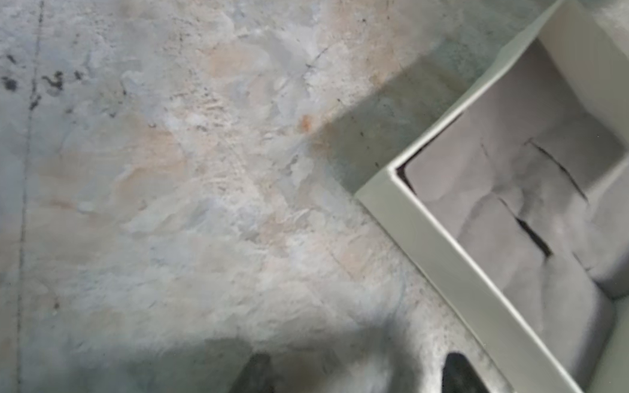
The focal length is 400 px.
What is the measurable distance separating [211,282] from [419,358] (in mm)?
57

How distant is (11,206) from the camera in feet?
0.349

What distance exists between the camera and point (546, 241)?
0.370ft

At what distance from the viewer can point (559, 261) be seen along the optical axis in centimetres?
11.2

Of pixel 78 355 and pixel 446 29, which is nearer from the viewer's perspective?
pixel 78 355

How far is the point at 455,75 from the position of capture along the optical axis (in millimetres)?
125

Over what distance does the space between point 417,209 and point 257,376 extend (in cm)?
4.7

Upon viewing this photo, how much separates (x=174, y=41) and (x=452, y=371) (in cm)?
10.7

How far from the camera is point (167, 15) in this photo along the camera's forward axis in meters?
0.117

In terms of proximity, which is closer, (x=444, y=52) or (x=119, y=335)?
(x=119, y=335)

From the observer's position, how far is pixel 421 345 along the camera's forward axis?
0.112 metres

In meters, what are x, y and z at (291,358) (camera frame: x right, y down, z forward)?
(-0.005, 0.037, 0.108)

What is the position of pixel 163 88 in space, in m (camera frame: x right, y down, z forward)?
(-0.041, -0.029, 0.114)

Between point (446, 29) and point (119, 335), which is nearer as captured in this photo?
point (119, 335)

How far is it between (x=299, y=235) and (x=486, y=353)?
0.196ft

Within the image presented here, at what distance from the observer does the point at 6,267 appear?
105 millimetres

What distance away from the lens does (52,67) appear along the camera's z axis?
4.39 inches

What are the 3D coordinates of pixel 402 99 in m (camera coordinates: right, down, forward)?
(0.028, -0.029, 0.121)

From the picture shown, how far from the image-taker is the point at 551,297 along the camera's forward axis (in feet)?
0.360

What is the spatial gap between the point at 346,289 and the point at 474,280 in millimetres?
36

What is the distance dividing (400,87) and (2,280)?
111mm
